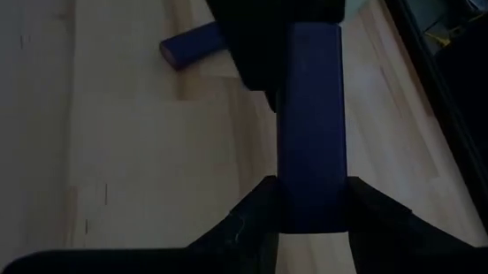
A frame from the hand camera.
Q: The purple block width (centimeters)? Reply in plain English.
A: Roughly 2.3 cm.
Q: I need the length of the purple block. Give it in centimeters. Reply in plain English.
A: It's about 7.3 cm long.
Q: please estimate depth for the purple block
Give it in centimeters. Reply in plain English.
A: Looks like 9.6 cm.
